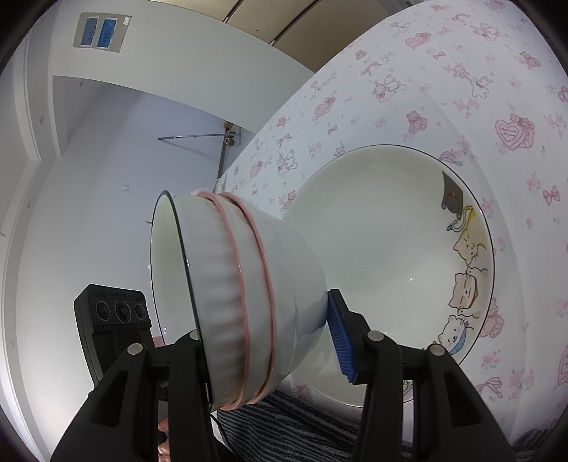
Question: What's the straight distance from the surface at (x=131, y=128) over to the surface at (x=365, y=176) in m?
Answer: 3.285m.

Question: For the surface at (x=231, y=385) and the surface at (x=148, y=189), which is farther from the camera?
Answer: The surface at (x=148, y=189).

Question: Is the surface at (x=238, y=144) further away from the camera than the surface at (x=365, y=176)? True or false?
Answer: True.

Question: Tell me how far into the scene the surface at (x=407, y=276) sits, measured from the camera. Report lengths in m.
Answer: 0.151m.

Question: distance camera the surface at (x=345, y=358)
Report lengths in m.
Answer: 0.075m.

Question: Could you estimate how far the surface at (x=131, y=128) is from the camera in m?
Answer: 2.173m.

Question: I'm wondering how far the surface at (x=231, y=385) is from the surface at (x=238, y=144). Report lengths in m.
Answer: 3.048m.

